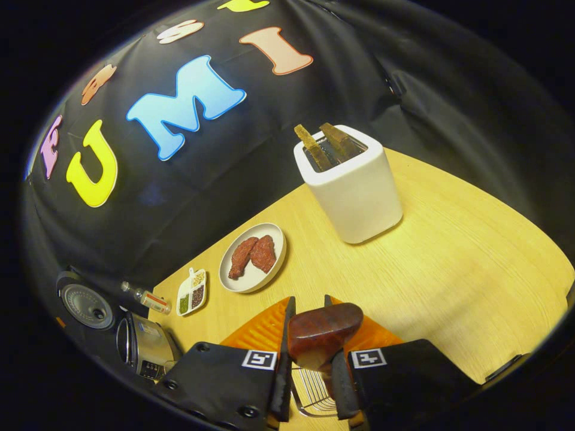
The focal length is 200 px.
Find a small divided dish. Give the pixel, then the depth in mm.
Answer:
[191, 291], 463 mm

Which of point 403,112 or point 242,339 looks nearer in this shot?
point 242,339

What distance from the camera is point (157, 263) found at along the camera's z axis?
2.123 feet

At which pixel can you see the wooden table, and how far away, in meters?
(462, 269), 0.162 meters

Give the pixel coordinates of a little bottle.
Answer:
(147, 299)

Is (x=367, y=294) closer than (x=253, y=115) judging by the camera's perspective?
Yes

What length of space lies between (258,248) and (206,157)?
1.168 feet

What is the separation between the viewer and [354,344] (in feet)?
0.235

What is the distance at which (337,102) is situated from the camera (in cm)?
54.4

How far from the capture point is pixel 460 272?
0.162 m

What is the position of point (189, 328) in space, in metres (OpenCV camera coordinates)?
(-0.272, 0.337, 0.379)

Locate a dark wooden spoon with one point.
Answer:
[324, 332]

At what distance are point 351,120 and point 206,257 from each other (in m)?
0.739

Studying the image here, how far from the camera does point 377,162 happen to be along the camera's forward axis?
0.197 meters

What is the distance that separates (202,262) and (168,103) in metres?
0.598

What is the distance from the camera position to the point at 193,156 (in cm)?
51.6

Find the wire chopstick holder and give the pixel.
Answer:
(312, 389)

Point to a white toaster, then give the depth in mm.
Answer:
(354,179), 207 mm

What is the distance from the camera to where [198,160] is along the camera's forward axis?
525mm

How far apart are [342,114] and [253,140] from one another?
1.070ft

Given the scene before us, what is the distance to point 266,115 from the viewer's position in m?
0.514

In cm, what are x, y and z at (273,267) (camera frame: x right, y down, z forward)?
(-2.7, 10.9, 34.0)

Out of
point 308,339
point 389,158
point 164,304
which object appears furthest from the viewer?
point 164,304
